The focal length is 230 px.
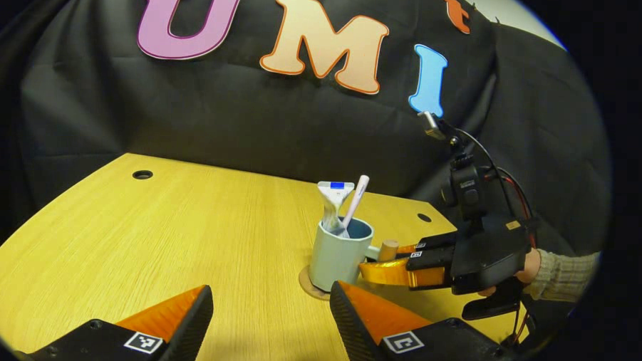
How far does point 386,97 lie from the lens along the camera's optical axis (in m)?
0.633

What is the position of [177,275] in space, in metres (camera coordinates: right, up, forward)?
(-0.185, -0.144, 0.235)

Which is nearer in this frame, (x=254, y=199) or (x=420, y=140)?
(x=254, y=199)

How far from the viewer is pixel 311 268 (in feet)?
0.978

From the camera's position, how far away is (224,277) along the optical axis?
10.41 inches

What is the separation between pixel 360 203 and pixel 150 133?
0.651m

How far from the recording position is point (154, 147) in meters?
0.527

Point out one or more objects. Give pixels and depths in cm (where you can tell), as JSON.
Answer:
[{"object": "wooden desktop", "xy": [159, 251], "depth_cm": 25.8}, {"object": "round brown coaster", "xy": [308, 285], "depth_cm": 29.8}, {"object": "pale blue-green cup", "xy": [338, 257], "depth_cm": 26.7}, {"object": "knitted sleeve", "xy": [562, 276]}]

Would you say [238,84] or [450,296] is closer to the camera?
[450,296]

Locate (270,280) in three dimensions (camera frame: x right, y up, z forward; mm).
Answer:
(-66, -161, 288)

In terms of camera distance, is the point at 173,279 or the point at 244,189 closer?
the point at 173,279

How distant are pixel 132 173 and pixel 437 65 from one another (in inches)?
40.12

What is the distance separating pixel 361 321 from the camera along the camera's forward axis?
9.5 centimetres

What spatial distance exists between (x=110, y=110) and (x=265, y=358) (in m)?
0.766

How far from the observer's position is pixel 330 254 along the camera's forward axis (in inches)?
10.60

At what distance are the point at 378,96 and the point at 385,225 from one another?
16.23 inches

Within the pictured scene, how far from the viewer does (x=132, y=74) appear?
0.402 metres

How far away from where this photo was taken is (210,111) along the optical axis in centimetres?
52.9
